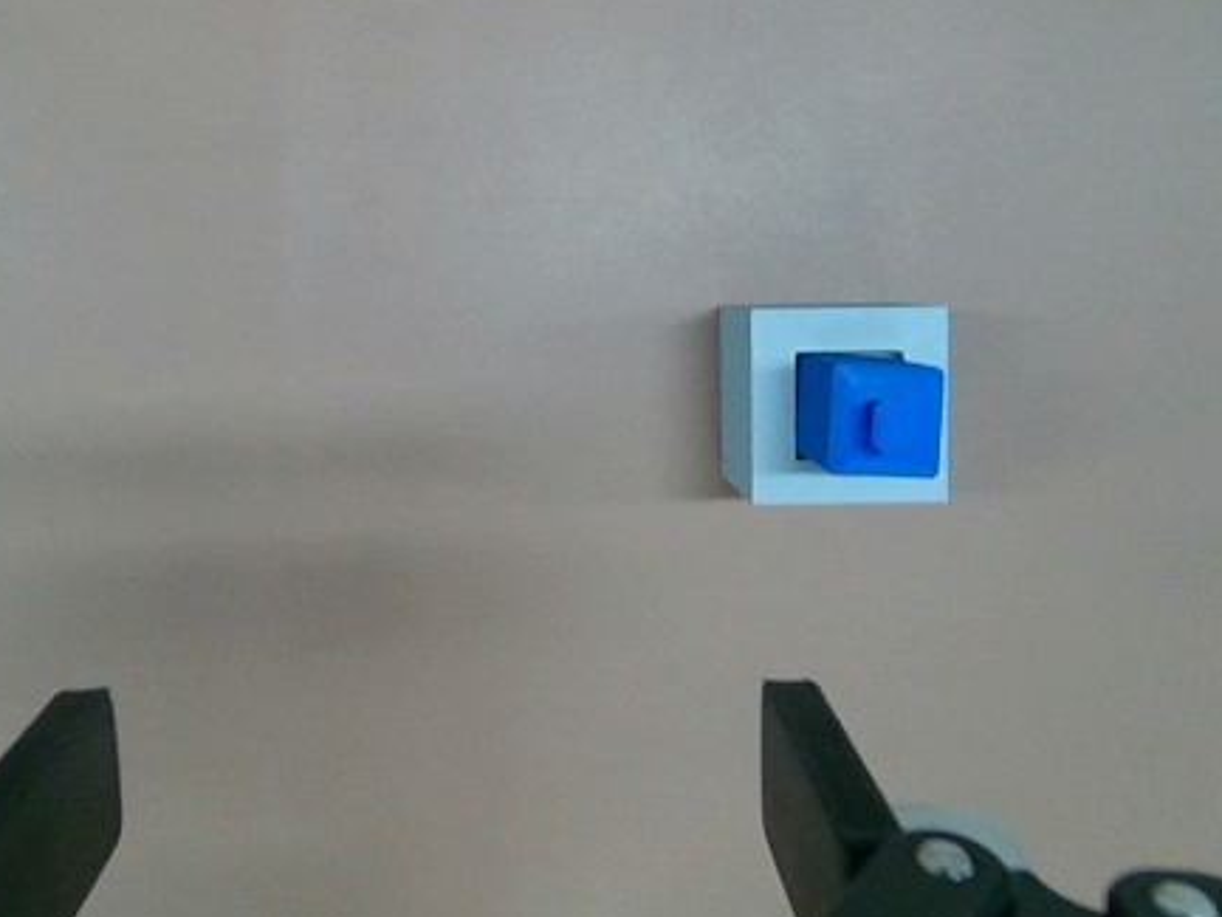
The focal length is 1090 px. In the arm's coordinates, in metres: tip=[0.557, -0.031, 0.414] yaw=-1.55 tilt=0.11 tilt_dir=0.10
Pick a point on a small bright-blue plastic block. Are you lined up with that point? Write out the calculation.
Small bright-blue plastic block: pixel (864, 407)
Going straight down, the gripper lands at: (512, 387)
Gap right in the picture ≈ 0.148 m
Gap up in the picture ≈ 0.001 m
Picture right, in the arm's axes = (cos(yaw), sin(yaw)) = (cos(-1.55), sin(-1.55)) = (0.021, -1.000)
Picture up, in the arm's axes = (-sin(yaw), cos(yaw)) = (1.000, 0.021)
Move = gap right × picture right + gap up × picture up = 0.148 × (0.021, -1.000) + 0.001 × (1.000, 0.021) = (0.004, -0.148) m
New position = tip + move = (0.557, -0.031) + (0.004, -0.148) = (0.561, -0.179) m
Distance to move = √(0.004² + (-0.148)²) = 0.148 m
Lined up (within 0.02 m)? 0.148 ≥ 0.02, so no
